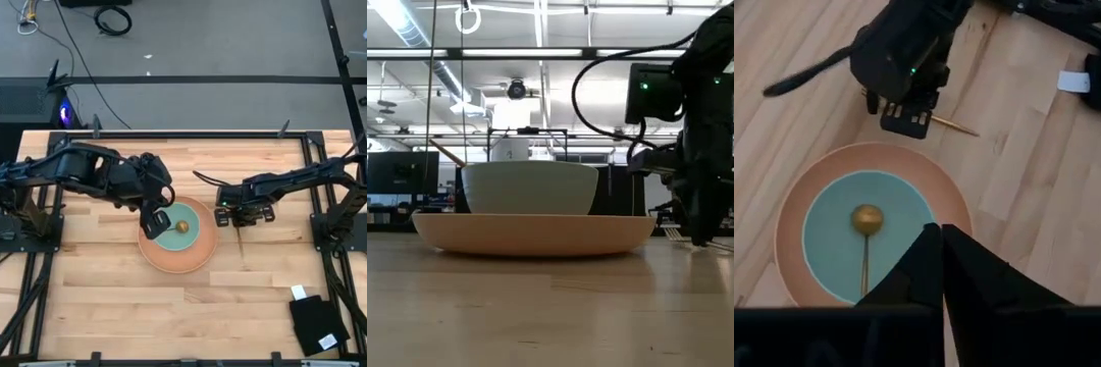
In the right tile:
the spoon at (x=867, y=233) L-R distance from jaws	left 7 centimetres
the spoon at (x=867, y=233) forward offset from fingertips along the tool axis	28 centimetres
